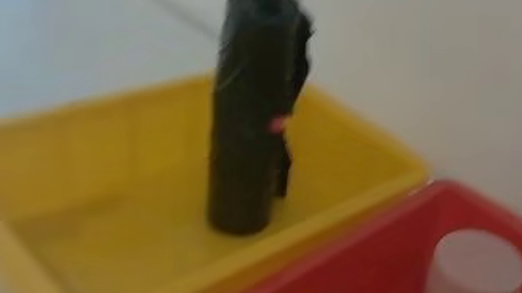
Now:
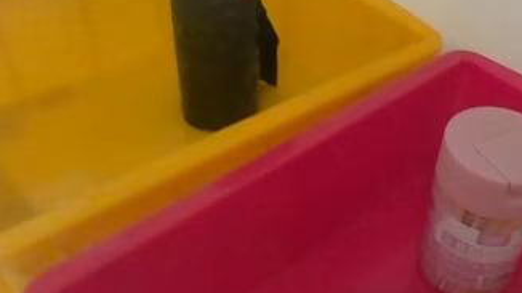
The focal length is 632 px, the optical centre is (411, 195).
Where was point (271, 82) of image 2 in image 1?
[282, 195]
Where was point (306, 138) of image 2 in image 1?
[325, 251]
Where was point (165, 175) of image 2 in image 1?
[217, 278]
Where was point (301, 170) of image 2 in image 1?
[320, 276]
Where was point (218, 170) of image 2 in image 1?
[255, 275]
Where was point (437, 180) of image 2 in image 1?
[429, 287]
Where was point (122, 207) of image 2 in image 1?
out of view
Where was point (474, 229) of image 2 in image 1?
out of view
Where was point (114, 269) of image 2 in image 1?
out of view
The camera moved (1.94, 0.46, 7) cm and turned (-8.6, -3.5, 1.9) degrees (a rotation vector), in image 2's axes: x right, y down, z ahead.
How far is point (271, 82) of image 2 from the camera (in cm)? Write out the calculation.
Same point in image 1: (282, 195)
Lens distortion: small
Corrected for the turn = (282, 195) rotated by (8.6, 3.5, -1.9) degrees = (319, 104)
Disparity in x = 319 − 271 = 48 px
Pixels from centre = 319 − 411 = -92 px
Depth = (focal length × move right − pixels from centre × move ahead) / disparity = (632 × 1.94 − (-92) × 7) / 48 = (1226.08 − (-644)) / 48 = 1870.08 / 48 = 39.0 cm
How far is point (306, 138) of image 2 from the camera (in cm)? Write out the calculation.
Same point in image 1: (325, 251)
Lens distortion: small
Corrected for the turn = (325, 251) rotated by (8.6, 3.5, -1.9) degrees = (365, 158)
Disparity in x = 365 − 306 = 59 px
Pixels from centre = 365 − 411 = -46 px
Depth = (focal length × move right − pixels from centre × move ahead) / disparity = (632 × 1.94 − (-46) × 7) / 59 = (1226.08 − (-322)) / 59 = 1548.08 / 59 = 26.2 cm
